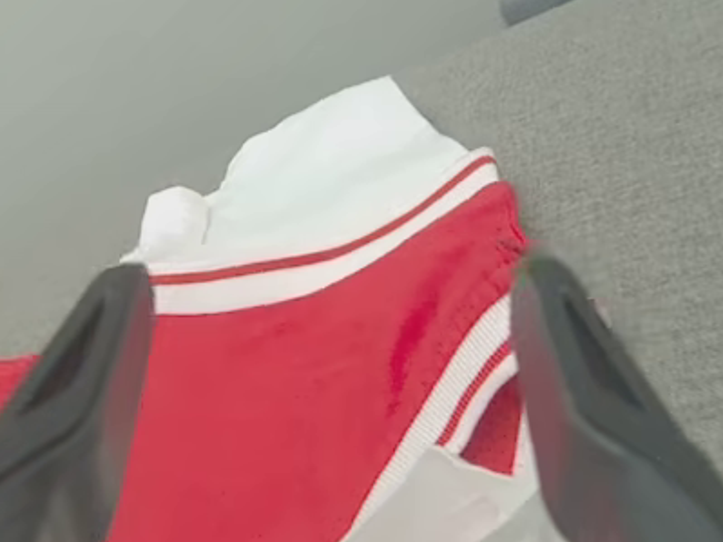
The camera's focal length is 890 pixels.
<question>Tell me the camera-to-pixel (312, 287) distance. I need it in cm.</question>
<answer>27.4 centimeters</answer>
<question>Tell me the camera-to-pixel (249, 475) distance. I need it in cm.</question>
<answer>24.0 centimeters</answer>
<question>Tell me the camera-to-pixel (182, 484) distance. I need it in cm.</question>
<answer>24.8 centimeters</answer>
